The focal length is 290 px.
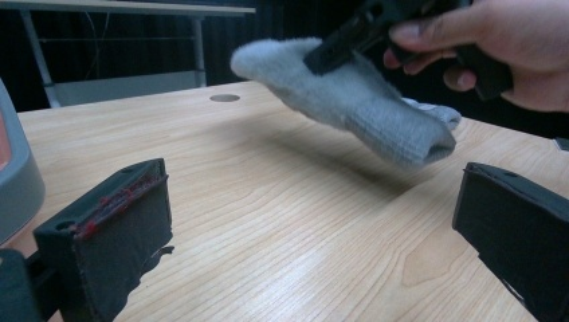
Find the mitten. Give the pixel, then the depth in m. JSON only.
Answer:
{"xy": [363, 101], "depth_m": 0.237}

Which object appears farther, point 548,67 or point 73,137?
point 73,137

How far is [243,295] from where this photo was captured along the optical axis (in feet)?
0.494

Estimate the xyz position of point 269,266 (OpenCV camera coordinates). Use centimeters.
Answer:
(-0.8, 6.2, 16.9)

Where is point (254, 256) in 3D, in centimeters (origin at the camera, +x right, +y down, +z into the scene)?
(-1.7, 5.8, 17.5)

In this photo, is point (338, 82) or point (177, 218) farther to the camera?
point (338, 82)

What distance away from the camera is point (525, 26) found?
16.7 cm

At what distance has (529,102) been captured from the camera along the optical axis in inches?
7.85

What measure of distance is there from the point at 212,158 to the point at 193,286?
154 mm

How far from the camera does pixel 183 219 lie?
204 mm

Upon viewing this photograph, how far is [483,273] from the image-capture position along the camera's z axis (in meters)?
0.171

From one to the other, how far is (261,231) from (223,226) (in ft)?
0.086

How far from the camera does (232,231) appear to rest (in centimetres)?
19.5

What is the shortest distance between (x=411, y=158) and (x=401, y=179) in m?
0.058

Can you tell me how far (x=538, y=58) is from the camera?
0.565ft

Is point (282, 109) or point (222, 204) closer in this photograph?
point (222, 204)

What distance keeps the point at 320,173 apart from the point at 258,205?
0.077 m

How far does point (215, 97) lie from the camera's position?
1.615 feet
